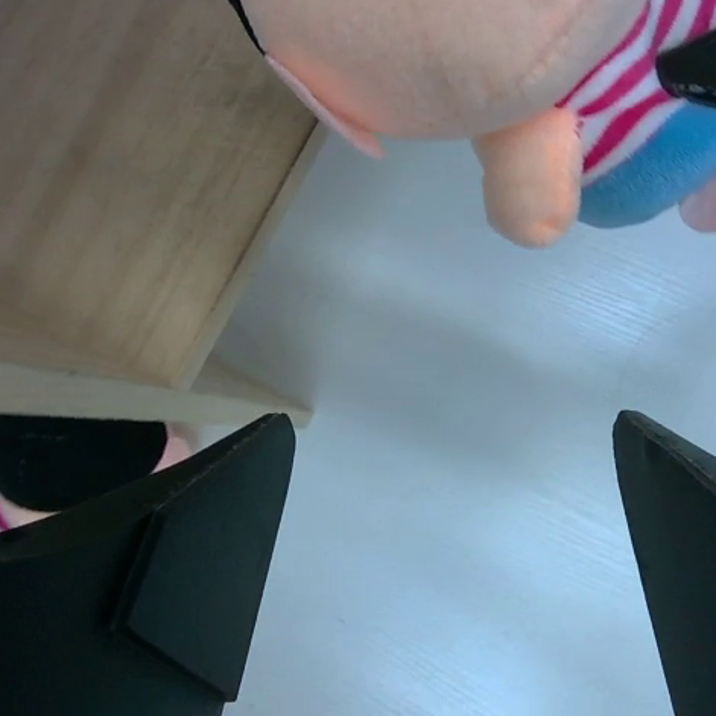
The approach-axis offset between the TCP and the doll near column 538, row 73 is 4.1 cm.
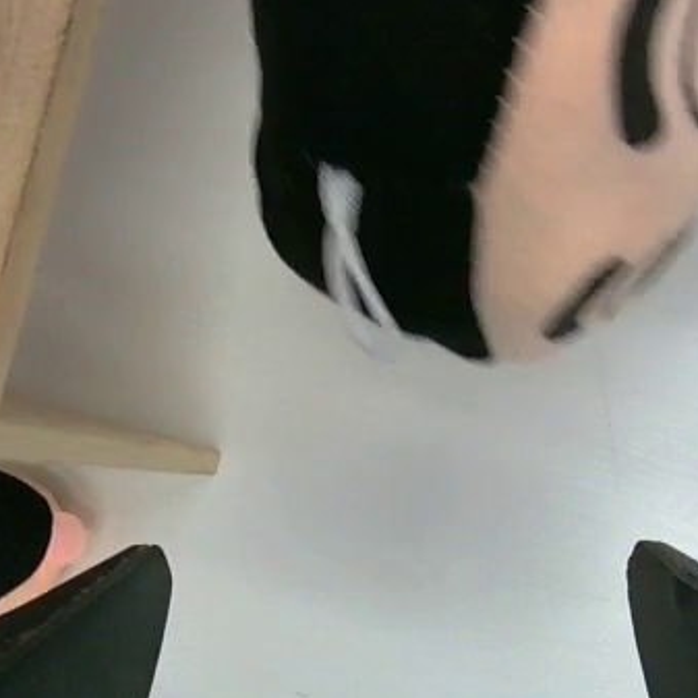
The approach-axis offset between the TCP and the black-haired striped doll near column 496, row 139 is 4.2 cm.
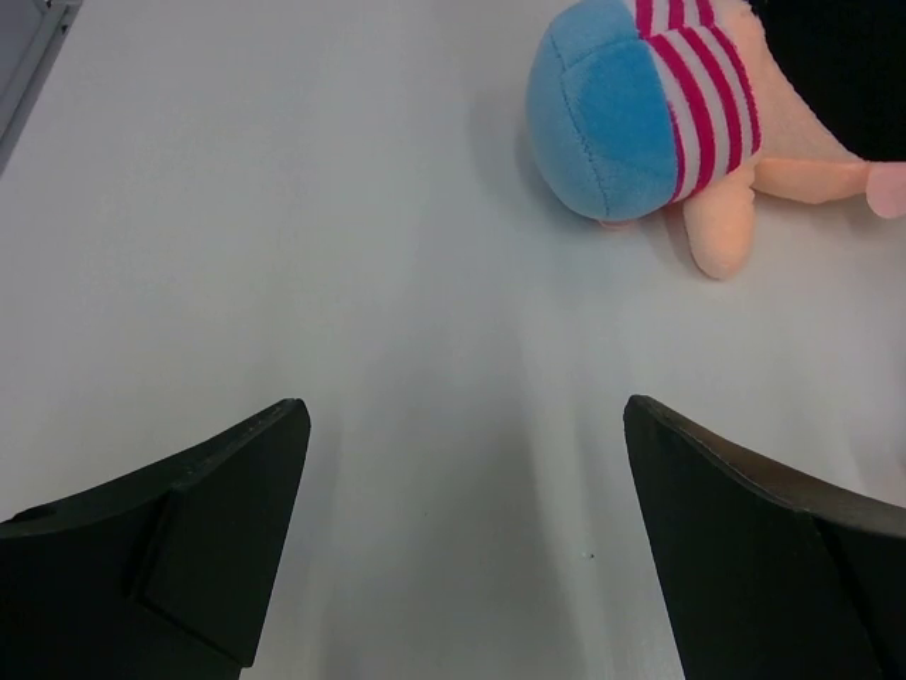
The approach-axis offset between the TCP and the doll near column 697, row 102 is 10.7 cm.
